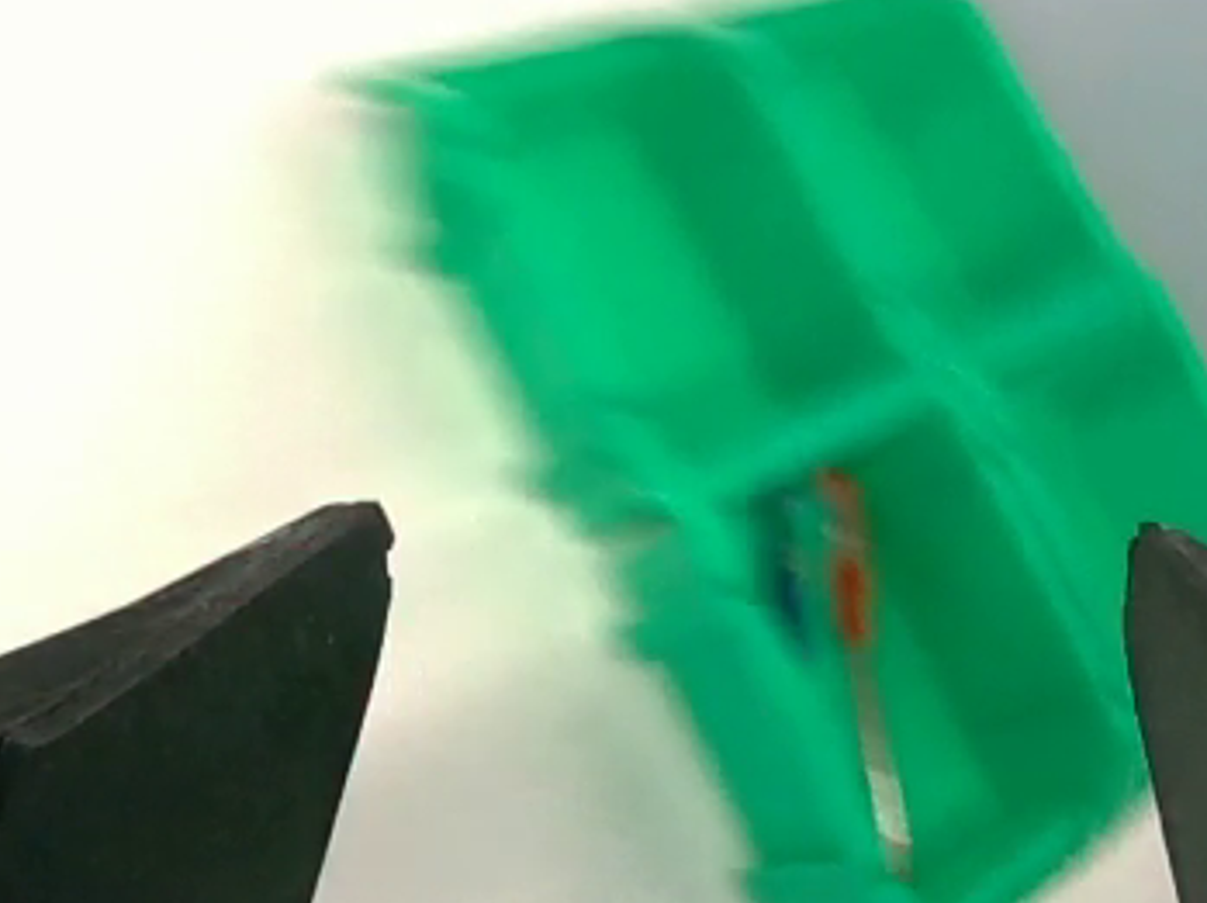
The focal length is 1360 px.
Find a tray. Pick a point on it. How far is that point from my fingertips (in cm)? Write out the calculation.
Where the fingertips would meet: pixel (747, 549), depth ≈ 14.9 cm
Tray: pixel (734, 247), depth ≈ 52.2 cm
Ahead = object depth − fingertip depth = 52.2 − 14.9 = 37.3 cm
Right of the fingertips ≈ -2.0 cm
Down from the fingertips ≈ -7.4 cm
Straight-line distance = √(ahead² + right² + down²) = √(37.3² + (-2.0)² + (-7.4)²) = 38.1 cm
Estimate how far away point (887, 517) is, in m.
0.511
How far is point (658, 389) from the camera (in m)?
0.494
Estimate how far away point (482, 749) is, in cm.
41.7
